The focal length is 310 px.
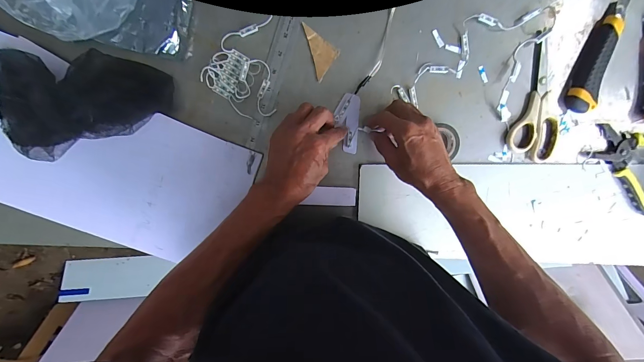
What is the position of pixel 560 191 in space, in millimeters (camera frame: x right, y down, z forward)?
(380, 16, 487)

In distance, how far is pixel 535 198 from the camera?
1.606 ft

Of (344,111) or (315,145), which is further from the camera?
(344,111)

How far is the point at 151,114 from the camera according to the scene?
1.345ft

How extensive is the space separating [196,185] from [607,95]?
2.114 feet

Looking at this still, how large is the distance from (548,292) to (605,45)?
384mm

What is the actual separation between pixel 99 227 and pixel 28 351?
1087 mm

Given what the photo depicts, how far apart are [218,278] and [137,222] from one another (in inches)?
7.89

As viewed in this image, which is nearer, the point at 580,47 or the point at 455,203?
the point at 455,203

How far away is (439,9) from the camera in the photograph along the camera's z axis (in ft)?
1.421

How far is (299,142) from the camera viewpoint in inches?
14.26

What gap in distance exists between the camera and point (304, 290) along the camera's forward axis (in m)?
0.280

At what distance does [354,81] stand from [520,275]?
316 mm

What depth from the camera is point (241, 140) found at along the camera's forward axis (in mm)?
441

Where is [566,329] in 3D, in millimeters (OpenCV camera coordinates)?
(234, 143, 294)

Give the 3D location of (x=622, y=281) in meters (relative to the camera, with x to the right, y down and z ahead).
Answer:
(1.308, 0.439, 1.332)

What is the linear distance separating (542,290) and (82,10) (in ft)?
1.925

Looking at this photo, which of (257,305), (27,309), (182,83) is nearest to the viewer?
(257,305)

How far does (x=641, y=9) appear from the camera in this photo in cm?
45.9

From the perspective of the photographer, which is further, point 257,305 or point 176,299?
point 176,299

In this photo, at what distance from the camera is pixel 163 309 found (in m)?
0.308

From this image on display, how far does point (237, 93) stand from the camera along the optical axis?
418mm

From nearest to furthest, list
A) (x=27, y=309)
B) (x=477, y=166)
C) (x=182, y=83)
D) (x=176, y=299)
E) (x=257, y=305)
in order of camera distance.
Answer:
(x=257, y=305) < (x=176, y=299) < (x=182, y=83) < (x=477, y=166) < (x=27, y=309)
